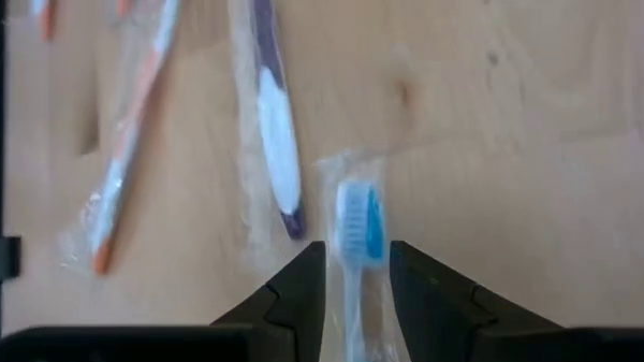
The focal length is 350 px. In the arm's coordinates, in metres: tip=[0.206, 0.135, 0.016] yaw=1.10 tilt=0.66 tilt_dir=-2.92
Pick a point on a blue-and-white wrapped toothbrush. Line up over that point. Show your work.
Blue-and-white wrapped toothbrush: pixel (355, 232)
Spot straight below the gripper: (368, 252)
Gap right in the picture ~ -0.004 m
Gap up in the picture ~ 0.007 m
Picture right, in the arm's axes = (cos(yaw), sin(yaw)) = (cos(1.10), sin(1.10)) = (0.454, 0.891)
Picture up, in the arm's axes = (-sin(yaw), cos(yaw)) = (-0.891, 0.454)
Move = gap right * picture right + gap up * picture up = -0.004 * (0.454, 0.891) + 0.007 * (-0.891, 0.454) = (-0.008, 0.000) m
New position = tip + move = (0.206, 0.135) + (-0.008, 0.000) = (0.198, 0.135) m
Length of the move = sqrt((-0.008)**2 + 0.000**2) = 0.008 m
Lined up before the move (within 0.02 m)? 0.008 < 0.02, so yes
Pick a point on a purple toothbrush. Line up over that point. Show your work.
Purple toothbrush: pixel (278, 128)
Spot straight below the gripper: (368, 252)
Gap right in the picture ~ -0.037 m
Gap up in the picture ~ 0.049 m
Picture right, in the arm's axes = (cos(yaw), sin(yaw)) = (cos(1.10), sin(1.10)) = (0.454, 0.891)
Picture up, in the arm's axes = (-sin(yaw), cos(yaw)) = (-0.891, 0.454)
Move = gap right * picture right + gap up * picture up = -0.037 * (0.454, 0.891) + 0.049 * (-0.891, 0.454) = (-0.060, -0.011) m
New position = tip + move = (0.206, 0.135) + (-0.060, -0.011) = (0.146, 0.124) m
Length of the move = sqrt((-0.060)**2 + (-0.011)**2) = 0.061 m
Lined up before the move (within 0.02 m)? 0.061 >= 0.02, so no
